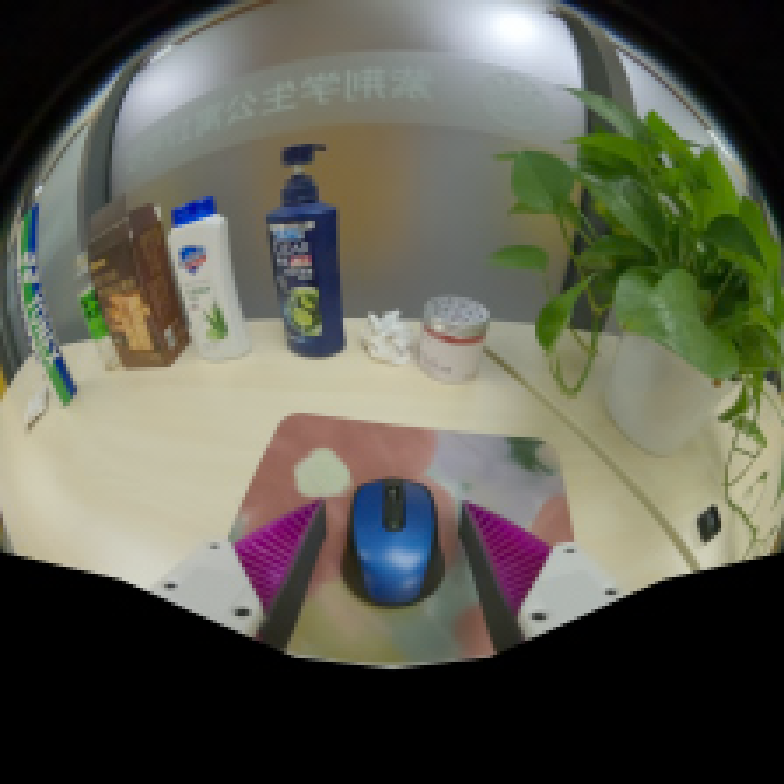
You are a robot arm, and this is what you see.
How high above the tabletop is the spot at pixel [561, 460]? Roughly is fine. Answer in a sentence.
Relative to the tabletop, the height of the spot at pixel [561, 460] is 0.00 m.

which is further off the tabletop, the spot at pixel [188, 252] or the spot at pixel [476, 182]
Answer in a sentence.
Of the spot at pixel [188, 252] and the spot at pixel [476, 182], the spot at pixel [476, 182] is higher.

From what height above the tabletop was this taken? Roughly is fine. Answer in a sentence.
The lens's height over the tabletop is 0.21 m.

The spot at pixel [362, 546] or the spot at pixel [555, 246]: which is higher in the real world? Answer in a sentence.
The one that's higher is the spot at pixel [555, 246].

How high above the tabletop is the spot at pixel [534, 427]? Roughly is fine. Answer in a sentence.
The spot at pixel [534, 427] is 0.00 m above the tabletop.

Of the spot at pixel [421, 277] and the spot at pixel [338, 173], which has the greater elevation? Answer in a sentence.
Of the spot at pixel [421, 277] and the spot at pixel [338, 173], the spot at pixel [338, 173] is higher.

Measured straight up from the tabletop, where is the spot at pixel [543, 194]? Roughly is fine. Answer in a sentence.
Relative to the tabletop, the height of the spot at pixel [543, 194] is 0.21 m.

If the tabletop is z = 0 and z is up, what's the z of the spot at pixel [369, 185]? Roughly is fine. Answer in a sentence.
Relative to the tabletop, the height of the spot at pixel [369, 185] is 0.18 m.

